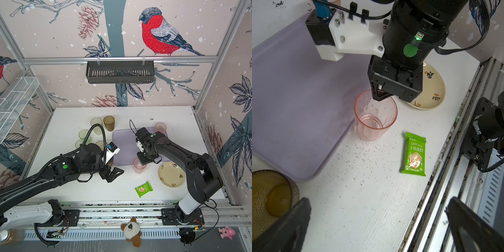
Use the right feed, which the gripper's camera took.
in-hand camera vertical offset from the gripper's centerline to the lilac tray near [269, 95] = up by 0.003 m
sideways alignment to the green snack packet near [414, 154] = right by 0.079 m
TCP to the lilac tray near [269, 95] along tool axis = 0.226 m
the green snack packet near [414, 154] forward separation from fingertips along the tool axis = 0.179 m
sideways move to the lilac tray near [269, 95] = left by 0.222 m
